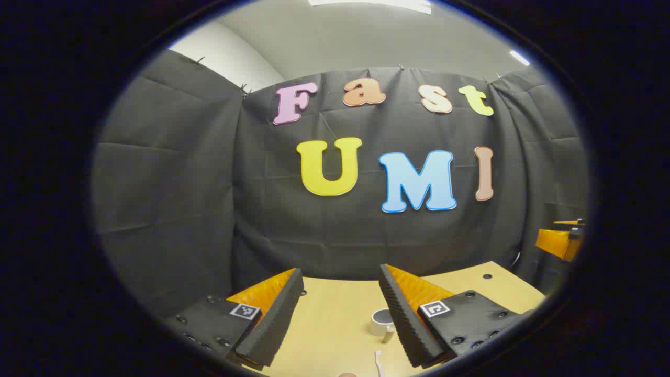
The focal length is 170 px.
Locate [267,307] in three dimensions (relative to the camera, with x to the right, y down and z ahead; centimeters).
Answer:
(-4.2, 8.2, 7.5)

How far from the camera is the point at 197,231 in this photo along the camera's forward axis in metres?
0.678

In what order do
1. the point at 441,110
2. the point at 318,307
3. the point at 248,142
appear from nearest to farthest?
the point at 318,307 < the point at 441,110 < the point at 248,142

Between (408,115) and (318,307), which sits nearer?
(318,307)

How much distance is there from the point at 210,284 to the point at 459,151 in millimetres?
1672

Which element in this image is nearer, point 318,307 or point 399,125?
point 318,307

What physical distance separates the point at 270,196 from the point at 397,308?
3.027ft

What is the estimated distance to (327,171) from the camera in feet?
2.879

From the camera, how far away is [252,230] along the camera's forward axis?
2.994 feet

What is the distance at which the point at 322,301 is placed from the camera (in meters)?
0.609

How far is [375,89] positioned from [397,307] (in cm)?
113.1

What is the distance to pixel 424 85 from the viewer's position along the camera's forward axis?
2.493 ft

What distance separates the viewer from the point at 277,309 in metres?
0.074

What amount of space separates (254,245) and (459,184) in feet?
4.024

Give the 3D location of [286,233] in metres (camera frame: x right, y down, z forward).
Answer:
(-0.275, 0.268, 0.877)

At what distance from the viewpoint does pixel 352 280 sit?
0.826 meters

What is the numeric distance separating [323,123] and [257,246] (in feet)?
3.007

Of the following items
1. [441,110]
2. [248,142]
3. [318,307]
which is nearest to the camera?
[318,307]

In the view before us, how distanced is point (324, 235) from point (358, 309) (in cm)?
46.4

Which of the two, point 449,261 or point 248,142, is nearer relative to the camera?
point 449,261

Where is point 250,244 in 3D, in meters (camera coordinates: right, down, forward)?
(-0.534, 0.376, 0.907)

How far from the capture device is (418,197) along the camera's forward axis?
2.487 feet

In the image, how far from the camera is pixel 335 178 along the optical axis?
0.870 m
